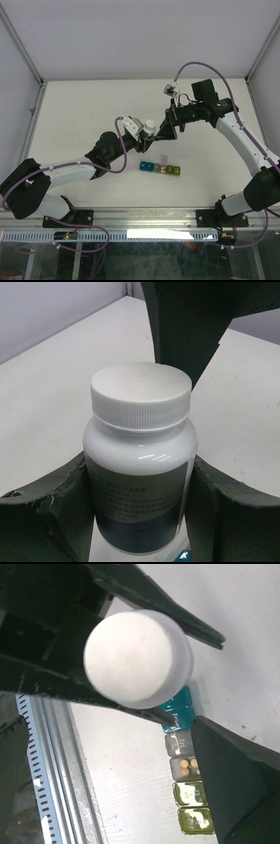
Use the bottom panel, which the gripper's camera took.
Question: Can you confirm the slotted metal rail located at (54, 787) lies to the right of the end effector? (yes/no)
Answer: no

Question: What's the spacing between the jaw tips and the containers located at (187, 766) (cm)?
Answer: 21.3 centimetres

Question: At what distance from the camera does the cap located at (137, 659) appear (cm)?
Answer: 11.9 centimetres

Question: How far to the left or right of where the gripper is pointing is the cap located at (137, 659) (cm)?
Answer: right by 1.2 centimetres

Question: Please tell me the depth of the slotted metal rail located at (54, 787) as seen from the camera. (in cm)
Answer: 46.7 centimetres

